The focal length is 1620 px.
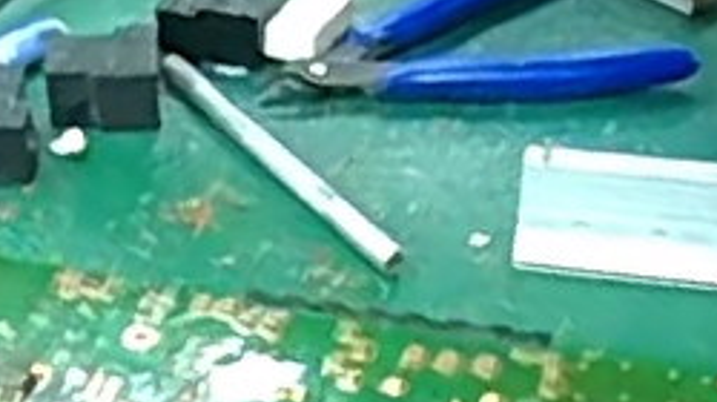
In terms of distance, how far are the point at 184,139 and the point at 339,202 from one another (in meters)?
0.059

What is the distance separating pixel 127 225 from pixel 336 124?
0.073 meters

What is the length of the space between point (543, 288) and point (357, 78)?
100 mm

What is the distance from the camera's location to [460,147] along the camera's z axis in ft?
1.506

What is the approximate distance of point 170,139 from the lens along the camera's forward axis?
1.514ft

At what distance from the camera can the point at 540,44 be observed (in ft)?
1.669

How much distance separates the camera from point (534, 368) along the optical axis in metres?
0.337

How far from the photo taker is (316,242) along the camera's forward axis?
0.423 m

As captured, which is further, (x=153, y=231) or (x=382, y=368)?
(x=153, y=231)

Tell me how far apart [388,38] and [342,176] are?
0.233ft

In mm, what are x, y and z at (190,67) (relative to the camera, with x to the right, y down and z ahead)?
(-49, -39, 476)

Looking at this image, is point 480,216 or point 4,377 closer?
point 4,377

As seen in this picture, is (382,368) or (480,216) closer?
(382,368)

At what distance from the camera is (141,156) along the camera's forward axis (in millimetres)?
455

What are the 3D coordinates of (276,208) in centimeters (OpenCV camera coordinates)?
(-2.2, 0.2, 43.4)

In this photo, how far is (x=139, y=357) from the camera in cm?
33.1

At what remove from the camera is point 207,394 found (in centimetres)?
32.2

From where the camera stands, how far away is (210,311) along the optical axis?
348mm

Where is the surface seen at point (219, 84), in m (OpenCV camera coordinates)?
(-0.041, -0.035, 0.481)

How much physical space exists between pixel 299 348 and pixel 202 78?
0.153 m

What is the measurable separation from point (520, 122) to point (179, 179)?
10.0cm
